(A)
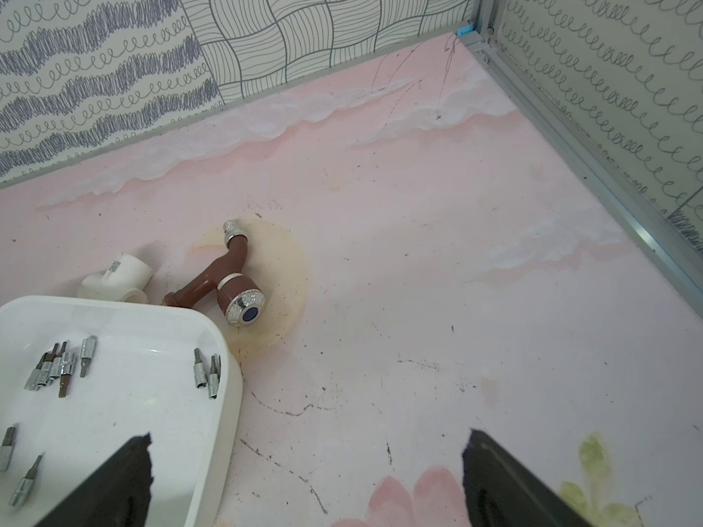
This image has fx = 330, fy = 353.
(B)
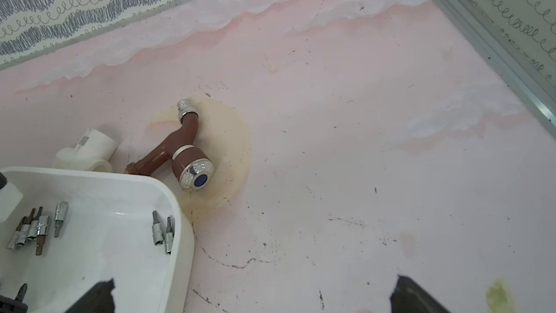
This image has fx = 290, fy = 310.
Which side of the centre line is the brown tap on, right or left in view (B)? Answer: Left
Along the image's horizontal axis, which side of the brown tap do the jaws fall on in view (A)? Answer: Right
